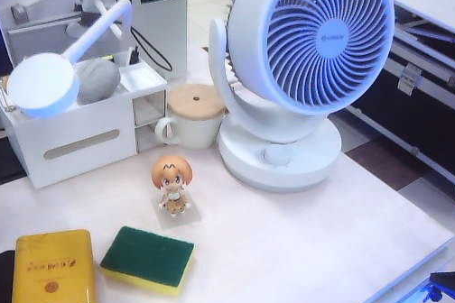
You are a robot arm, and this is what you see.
Across, is the sponge at (146, 260) bigger than 9.5 cm? Reply YES or NO.
NO
How long is the sponge at (146, 260)? (Unit: cm) No need to be exact. Tell me briefly.
11 cm, roughly.
